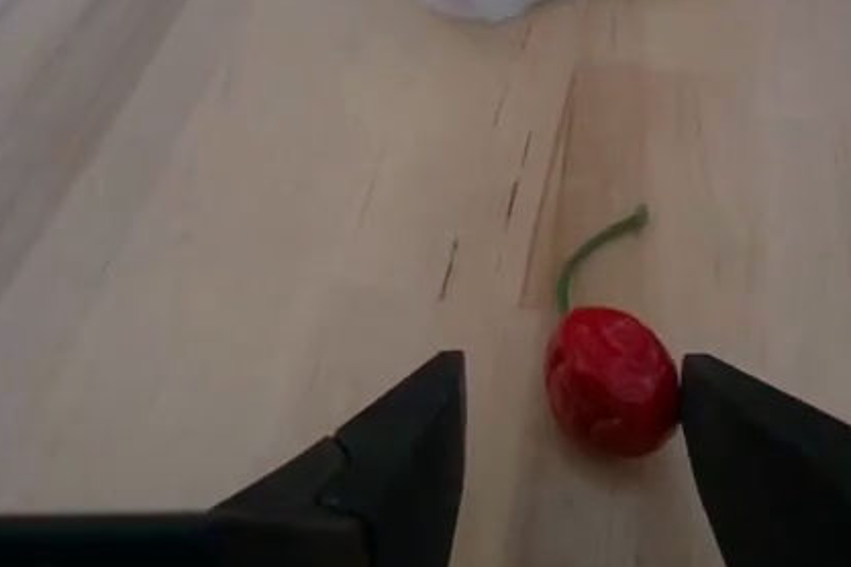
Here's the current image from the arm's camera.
If someone looks at a mirrored copy of this photo, which side, right or left, should they search for the thin green stem seen at (580, 251)?
[1] left
[2] right
Answer: [1]
Suppose the image is rotated 180 degrees. Which of the thin green stem seen at (580, 251) or the small red cherry seen at (611, 378) would end up nearer the bottom edge?
[1] the small red cherry
[2] the thin green stem
Answer: [2]
